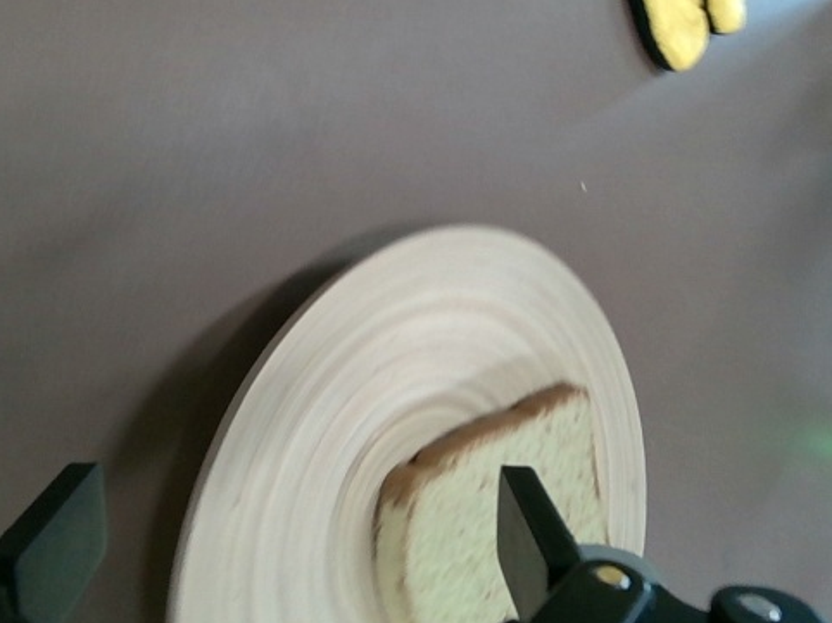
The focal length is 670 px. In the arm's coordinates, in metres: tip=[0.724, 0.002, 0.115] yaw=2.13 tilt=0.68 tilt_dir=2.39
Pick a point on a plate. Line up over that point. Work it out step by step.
Plate: pixel (285, 434)
Where the gripper would land: (131, 436)
Offset right in the image ≈ 0.051 m
Offset up in the image ≈ -0.001 m
Image right, in the arm's axes = (cos(yaw), sin(yaw)) = (cos(2.13), sin(2.13)) = (-0.531, 0.848)
Image up, in the arm's axes = (-sin(yaw), cos(yaw)) = (-0.848, -0.531)
Move = offset right * image right + offset up * image up = 0.051 * (-0.531, 0.848) + (-0.001) * (-0.848, -0.531) = (-0.026, 0.044) m
New position = tip + move = (0.724, 0.002) + (-0.026, 0.044) = (0.698, 0.046) m
Length of the move = sqrt((-0.026)^2 + 0.044^2) = 0.051 m
Lined up already (within 0.02 m)? 0.051 >= 0.02, so no
